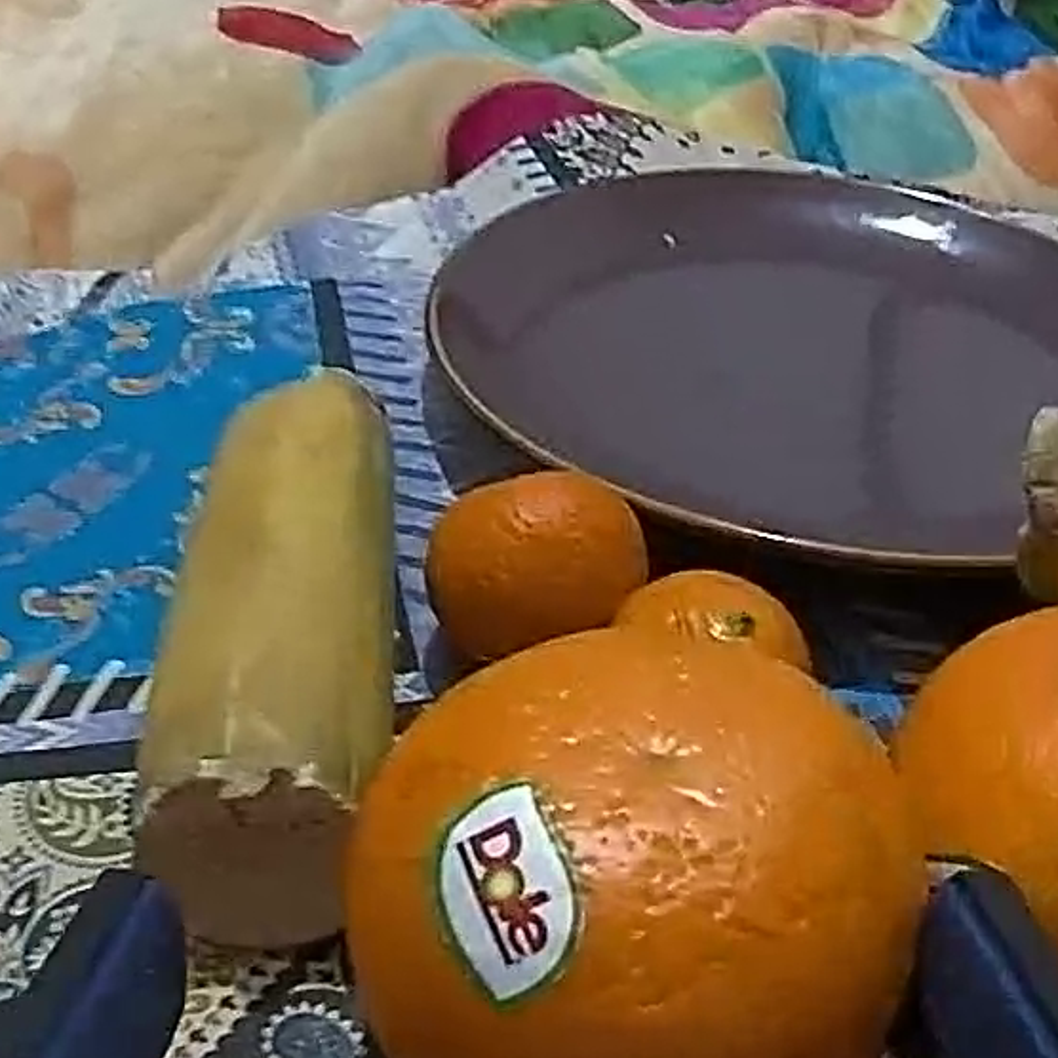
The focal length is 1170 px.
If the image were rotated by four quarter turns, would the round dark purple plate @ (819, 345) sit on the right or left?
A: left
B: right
B
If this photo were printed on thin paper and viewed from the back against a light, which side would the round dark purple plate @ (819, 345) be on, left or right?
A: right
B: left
B
